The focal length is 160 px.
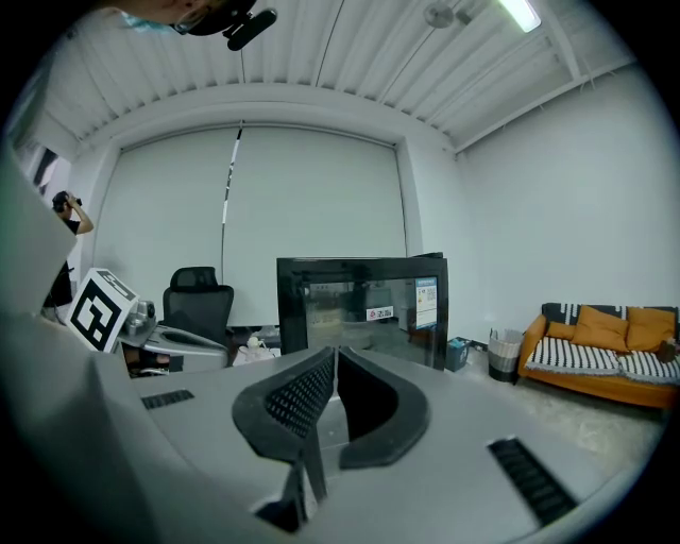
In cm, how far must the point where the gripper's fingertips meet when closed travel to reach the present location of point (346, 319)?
18.6

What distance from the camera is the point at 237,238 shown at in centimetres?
115.5

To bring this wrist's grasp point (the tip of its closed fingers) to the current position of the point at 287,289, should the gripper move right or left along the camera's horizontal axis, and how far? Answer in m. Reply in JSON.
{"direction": "left", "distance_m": 0.086}

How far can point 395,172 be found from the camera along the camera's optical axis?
1.649 meters

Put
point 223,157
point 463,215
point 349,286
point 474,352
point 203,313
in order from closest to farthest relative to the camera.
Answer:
1. point 349,286
2. point 203,313
3. point 223,157
4. point 474,352
5. point 463,215

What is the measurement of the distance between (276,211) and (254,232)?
9.91 inches

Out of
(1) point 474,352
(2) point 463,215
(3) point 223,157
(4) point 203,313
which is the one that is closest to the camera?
(4) point 203,313

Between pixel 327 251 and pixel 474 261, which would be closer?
pixel 327 251

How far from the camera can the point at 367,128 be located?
1417 millimetres

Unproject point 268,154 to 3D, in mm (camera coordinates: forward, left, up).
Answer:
(1244, 704, 1072)

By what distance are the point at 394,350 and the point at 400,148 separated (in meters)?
2.148

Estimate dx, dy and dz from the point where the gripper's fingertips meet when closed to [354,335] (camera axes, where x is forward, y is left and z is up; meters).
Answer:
(0.184, -0.029, -0.075)

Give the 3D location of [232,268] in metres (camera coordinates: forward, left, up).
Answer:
(1.134, 0.888, -0.002)

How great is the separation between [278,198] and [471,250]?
7.436 ft

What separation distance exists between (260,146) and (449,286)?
7.891 ft

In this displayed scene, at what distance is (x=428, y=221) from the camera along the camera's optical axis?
1.476 meters

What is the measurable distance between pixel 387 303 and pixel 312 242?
1.117 m

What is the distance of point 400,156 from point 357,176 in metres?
0.670

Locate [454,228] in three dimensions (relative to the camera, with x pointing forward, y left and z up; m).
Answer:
(1.616, -1.295, 0.455)

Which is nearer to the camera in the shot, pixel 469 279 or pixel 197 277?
pixel 197 277

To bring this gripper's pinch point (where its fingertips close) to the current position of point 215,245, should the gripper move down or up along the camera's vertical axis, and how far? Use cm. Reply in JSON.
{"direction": "up", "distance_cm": 23.6}

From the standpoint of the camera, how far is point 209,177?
1094 millimetres

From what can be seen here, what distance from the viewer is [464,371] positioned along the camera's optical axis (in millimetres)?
1176

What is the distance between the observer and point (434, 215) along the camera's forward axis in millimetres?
1511

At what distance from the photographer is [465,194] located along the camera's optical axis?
1.785 m

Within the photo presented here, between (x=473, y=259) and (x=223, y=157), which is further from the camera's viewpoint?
(x=473, y=259)

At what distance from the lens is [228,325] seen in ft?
3.574
